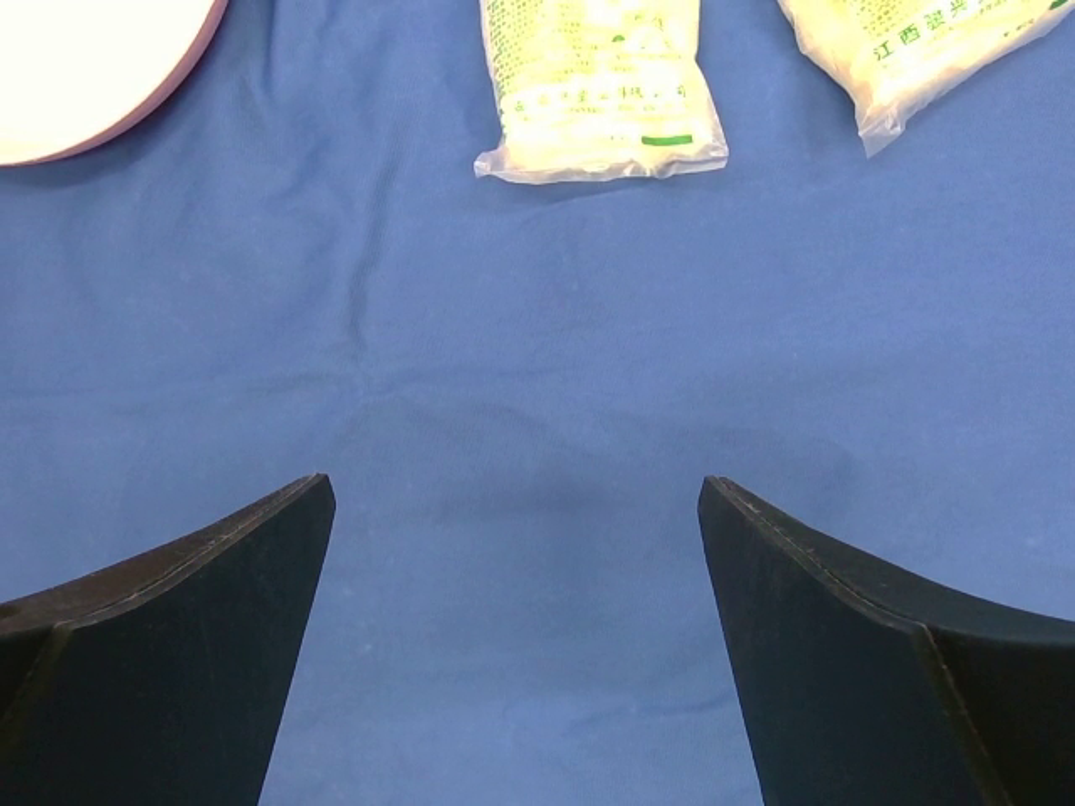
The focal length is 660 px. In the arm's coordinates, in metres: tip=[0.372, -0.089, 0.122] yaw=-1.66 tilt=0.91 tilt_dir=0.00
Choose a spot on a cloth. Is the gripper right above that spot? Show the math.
Cloth: at (271, 289)
Going straight down, the gripper lands at: (559, 468)
Error right in the picture: about -0.116 m
Error up in the picture: about 0.072 m
Picture right, in the arm's axes = (cos(yaw), sin(yaw)) = (cos(-1.66), sin(-1.66)) = (-0.089, -0.996)
Picture up, in the arm's axes = (-sin(yaw), cos(yaw)) = (0.996, -0.089)
Move = error right * picture right + error up * picture up = -0.116 * (-0.089, -0.996) + 0.072 * (0.996, -0.089) = (0.082, 0.109) m
Goal = tip + move = (0.372, -0.089) + (0.082, 0.109) = (0.454, 0.020) m
Length of the move = sqrt(0.082^2 + 0.109^2) = 0.136 m
Lined up (within 0.02 m)? 0.136 >= 0.02, so no
